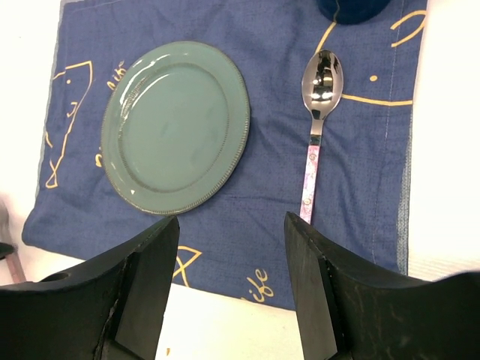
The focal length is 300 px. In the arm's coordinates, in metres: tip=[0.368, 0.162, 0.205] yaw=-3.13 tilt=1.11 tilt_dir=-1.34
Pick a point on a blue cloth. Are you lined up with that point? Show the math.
Blue cloth: at (271, 151)
Going straight down, the gripper lands at: (302, 229)
Offset right in the picture ≈ -0.028 m
Offset up in the picture ≈ 0.083 m
Picture right, in the arm's axes = (cos(yaw), sin(yaw)) = (cos(-3.13), sin(-3.13)) = (-1.000, -0.012)
Picture up, in the arm's axes = (-sin(yaw), cos(yaw)) = (0.012, -1.000)
Move = offset right × picture right + offset up × picture up = -0.028 × (-1.000, -0.012) + 0.083 × (0.012, -1.000) = (0.029, -0.083) m
Goal = tip + move = (0.368, 0.162) + (0.029, -0.083) = (0.397, 0.079) m
Length of the move = √(0.029² + (-0.083)²) = 0.088 m
Lined up (within 0.02 m)? 0.088 ≥ 0.02, so no
